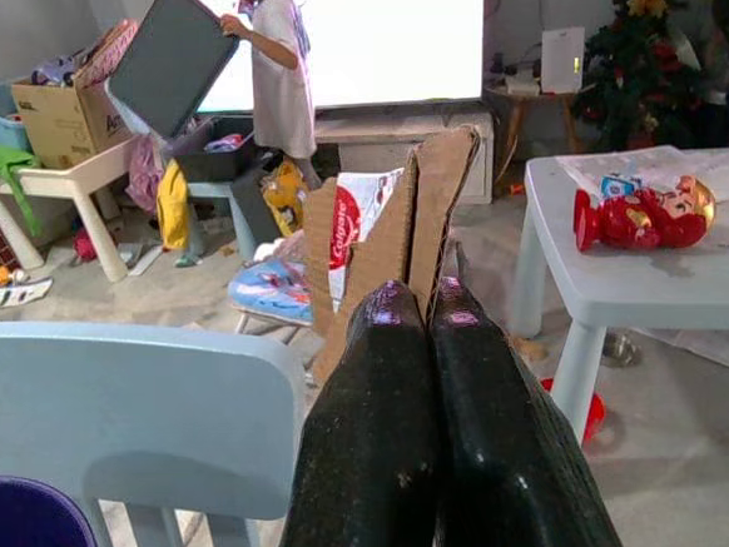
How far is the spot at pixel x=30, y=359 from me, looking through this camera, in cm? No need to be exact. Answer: Somewhere near 44 centimeters.
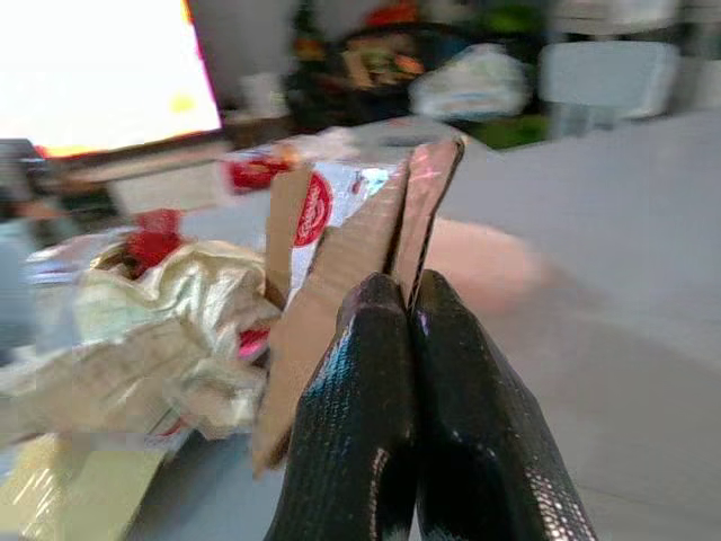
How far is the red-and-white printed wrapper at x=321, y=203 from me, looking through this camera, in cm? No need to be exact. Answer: Somewhere near 17 centimeters.
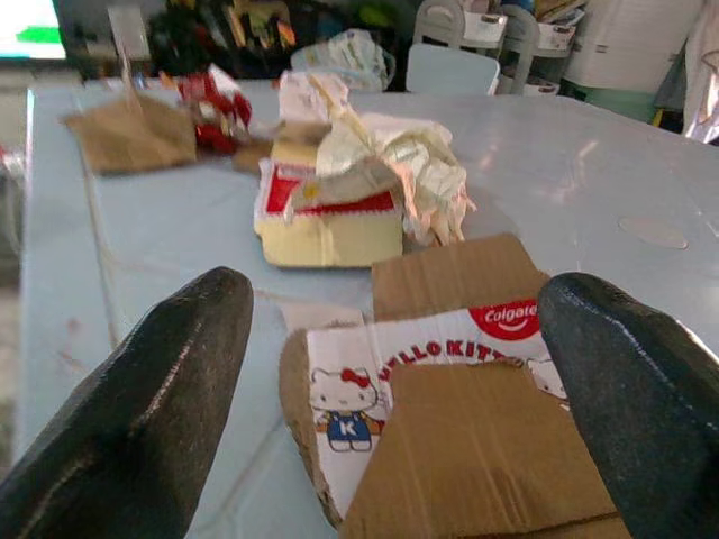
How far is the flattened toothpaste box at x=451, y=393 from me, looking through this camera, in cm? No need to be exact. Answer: Somewhere near 16 centimeters.
